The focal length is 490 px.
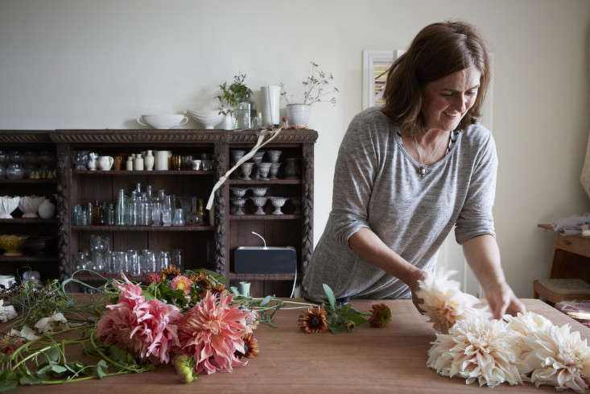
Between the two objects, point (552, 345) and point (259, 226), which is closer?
point (552, 345)

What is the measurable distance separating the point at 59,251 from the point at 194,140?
1278 millimetres

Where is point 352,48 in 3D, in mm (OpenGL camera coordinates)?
(441, 1143, -3750)

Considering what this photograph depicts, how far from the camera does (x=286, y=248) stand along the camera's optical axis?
359 centimetres

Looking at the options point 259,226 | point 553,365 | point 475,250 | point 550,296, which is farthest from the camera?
point 259,226

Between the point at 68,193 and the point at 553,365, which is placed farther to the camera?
the point at 68,193

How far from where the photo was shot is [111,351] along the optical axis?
1.01m

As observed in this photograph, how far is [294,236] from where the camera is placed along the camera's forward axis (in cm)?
387

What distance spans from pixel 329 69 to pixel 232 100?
0.79 m

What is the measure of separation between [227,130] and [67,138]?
1.13m

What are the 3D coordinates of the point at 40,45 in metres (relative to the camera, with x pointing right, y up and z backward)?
(-1.98, 1.18, -3.78)

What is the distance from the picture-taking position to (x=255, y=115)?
12.0 ft

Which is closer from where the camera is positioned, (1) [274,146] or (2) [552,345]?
(2) [552,345]

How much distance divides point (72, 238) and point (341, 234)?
2.82 meters

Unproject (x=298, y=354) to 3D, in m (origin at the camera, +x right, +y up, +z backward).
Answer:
(0.01, -0.35, -1.08)

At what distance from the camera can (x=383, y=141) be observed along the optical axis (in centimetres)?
144

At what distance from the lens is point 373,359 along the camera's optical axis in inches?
41.4

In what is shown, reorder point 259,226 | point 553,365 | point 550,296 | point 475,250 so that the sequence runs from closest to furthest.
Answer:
point 553,365
point 475,250
point 550,296
point 259,226

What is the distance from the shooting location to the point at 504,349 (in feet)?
3.13

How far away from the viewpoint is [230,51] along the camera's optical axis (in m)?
3.76

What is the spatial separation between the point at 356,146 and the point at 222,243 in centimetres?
221

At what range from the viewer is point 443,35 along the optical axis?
130cm

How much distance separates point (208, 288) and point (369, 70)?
2957 millimetres
